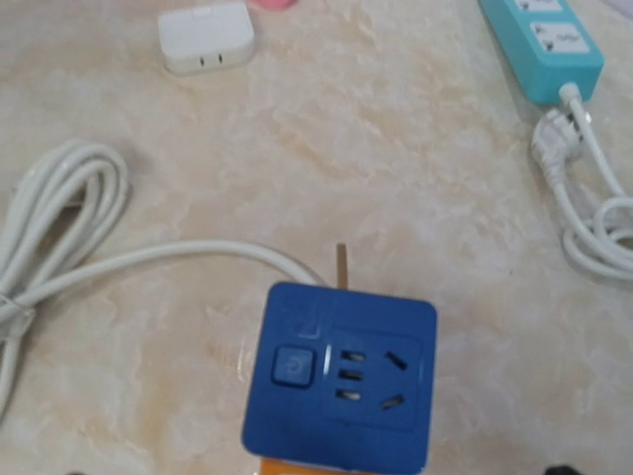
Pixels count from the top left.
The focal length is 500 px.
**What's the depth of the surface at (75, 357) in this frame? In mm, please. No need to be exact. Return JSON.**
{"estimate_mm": 245}

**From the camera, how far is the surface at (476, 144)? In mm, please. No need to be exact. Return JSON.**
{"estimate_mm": 318}

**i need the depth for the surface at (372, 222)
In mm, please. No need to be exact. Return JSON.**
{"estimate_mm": 289}

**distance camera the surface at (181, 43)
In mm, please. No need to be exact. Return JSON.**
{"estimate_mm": 326}

